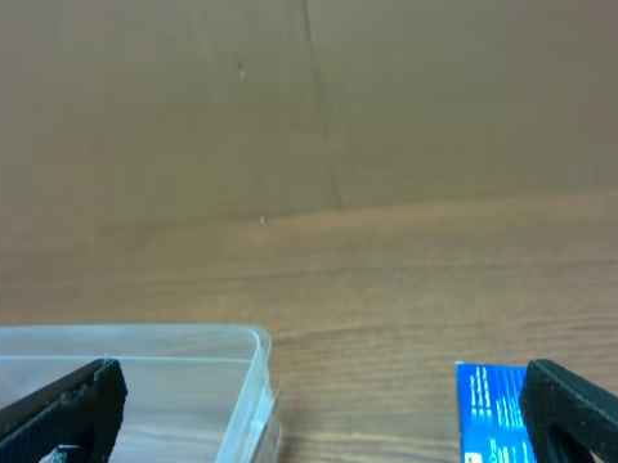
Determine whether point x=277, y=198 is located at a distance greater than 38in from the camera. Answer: no
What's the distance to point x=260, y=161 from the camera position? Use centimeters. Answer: 62.4cm
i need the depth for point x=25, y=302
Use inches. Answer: 23.4in
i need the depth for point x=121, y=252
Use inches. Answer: 26.3in
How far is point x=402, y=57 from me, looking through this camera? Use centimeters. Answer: 51.4cm
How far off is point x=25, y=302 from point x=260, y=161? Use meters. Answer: 0.390m
